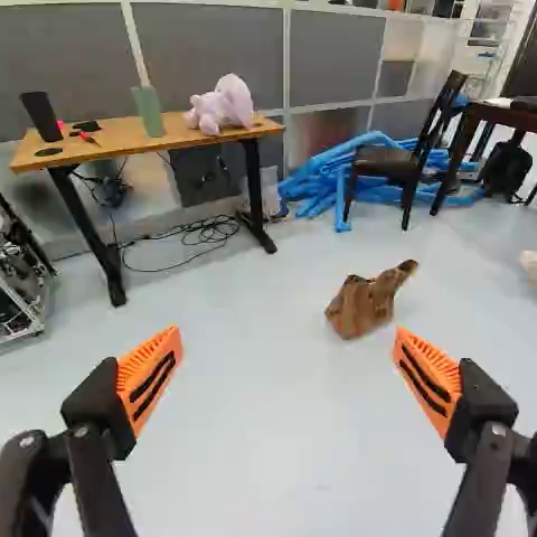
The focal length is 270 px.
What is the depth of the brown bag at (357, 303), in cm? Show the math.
Physical size ≈ 39.6 cm
Edges: (329, 319), (409, 277)
Size in pixels = √((409 − 329)² + (319 − 277)²) = 90 px
Depth = focal length × physical size ÷ size in pixels = 270 × 39.6 ÷ 90 = 118.8 cm
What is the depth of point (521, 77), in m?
5.583
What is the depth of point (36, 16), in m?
1.070
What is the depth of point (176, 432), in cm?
91.3
